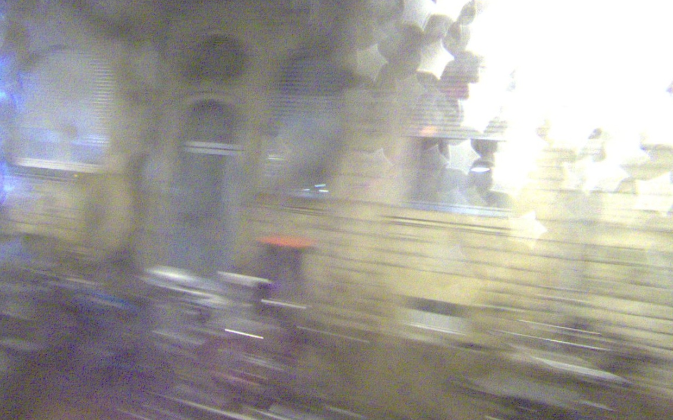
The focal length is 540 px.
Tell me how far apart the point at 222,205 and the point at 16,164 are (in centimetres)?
409

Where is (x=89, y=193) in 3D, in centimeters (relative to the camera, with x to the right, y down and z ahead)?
(-402, -26, 854)

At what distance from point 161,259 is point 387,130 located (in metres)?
4.02

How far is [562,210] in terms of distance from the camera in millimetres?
6411

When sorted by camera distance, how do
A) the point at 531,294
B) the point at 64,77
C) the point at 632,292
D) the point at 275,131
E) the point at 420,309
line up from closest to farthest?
the point at 632,292 < the point at 531,294 < the point at 420,309 < the point at 275,131 < the point at 64,77

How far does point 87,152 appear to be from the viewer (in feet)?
29.4

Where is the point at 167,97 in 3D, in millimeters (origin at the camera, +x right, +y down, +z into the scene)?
(-2635, -1678, 8320)

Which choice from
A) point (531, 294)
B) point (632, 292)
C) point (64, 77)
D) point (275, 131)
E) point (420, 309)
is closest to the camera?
point (632, 292)

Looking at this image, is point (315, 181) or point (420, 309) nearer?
point (420, 309)

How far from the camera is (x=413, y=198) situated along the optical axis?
7304 millimetres

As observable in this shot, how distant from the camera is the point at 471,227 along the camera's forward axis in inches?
265

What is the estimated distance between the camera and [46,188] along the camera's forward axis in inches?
344

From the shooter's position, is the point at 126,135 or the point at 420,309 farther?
the point at 126,135

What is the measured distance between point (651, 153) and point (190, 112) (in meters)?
6.29

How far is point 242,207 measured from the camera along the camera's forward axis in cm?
792

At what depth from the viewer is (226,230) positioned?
8.14 m

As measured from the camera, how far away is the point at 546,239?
21.0ft

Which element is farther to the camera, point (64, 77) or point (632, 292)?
point (64, 77)

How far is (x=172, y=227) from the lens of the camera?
8.47m

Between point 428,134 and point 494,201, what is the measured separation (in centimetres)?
121

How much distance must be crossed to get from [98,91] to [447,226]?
6.15 meters

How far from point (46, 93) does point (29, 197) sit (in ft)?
5.83

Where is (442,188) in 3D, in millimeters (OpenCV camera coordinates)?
(1431, -278, 7363)
